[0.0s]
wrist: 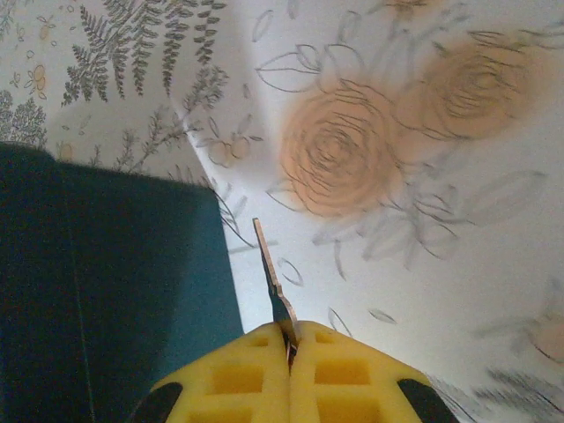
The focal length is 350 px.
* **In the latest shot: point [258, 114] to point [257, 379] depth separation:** 5.5 cm.
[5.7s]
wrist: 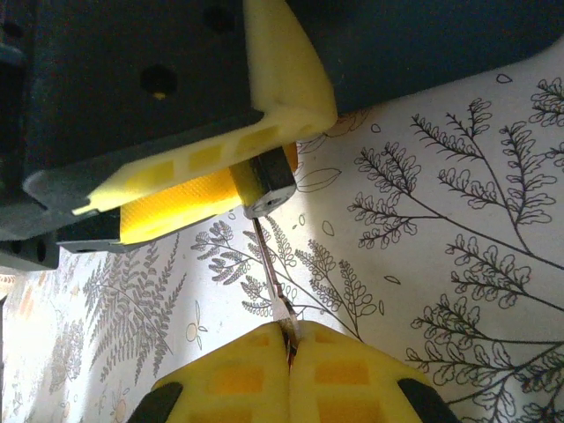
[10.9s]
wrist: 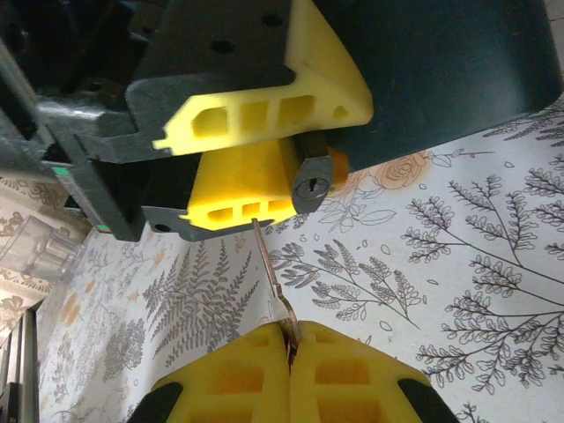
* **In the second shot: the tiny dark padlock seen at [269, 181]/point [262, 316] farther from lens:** Point [262, 316].
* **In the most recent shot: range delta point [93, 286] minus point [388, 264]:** 26.7 cm.
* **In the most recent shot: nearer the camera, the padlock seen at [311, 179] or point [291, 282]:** The padlock seen at [311, 179].
